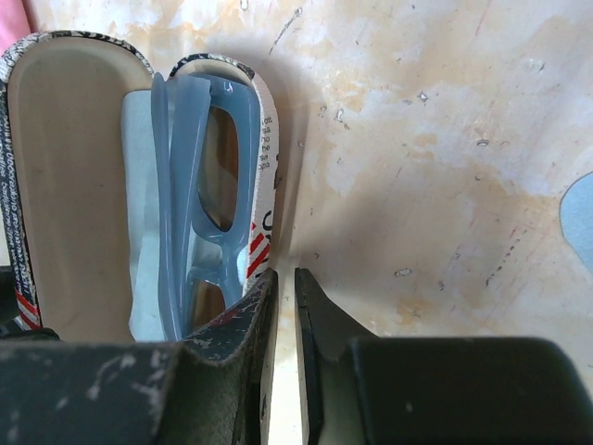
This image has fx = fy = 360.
Prompt: Given the gripper's current pointing direction, how far ahead of the fingertips is the pink cloth at pixel (15, 28), in centimetres?
Response: About 14.5 cm.

Prompt: Should you shift left or right to be lined up with the light-blue cloth at pixel (577, 201)?
Response: Right.

Prompt: Give the horizontal offset in the image from the fingertips to the pink cloth at pixel (15, 28). Answer in centimetres.
Response: Left: 16.1 cm.

